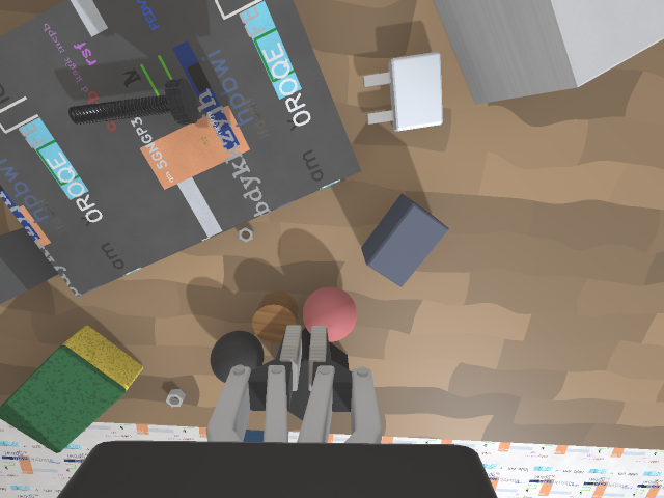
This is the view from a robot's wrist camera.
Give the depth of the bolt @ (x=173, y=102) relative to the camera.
186 millimetres
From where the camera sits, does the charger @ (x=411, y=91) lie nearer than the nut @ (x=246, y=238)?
Yes
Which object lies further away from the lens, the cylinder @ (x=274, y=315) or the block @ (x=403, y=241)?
The cylinder
